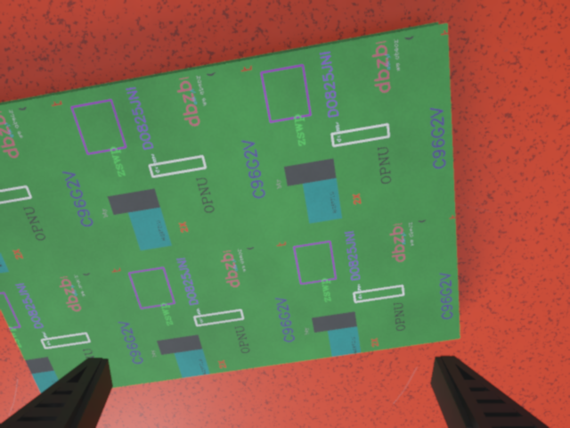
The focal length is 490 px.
Report the depth value at the book near (234, 212). Give it in mm.
192 mm

Estimate the true distance between the book near (234, 212) and the spot at pixel (534, 366). Give it in mm.
166 mm

What distance separates the spot at pixel (19, 134) from the spot at pixel (69, 43)? Give it in mm.
38 mm

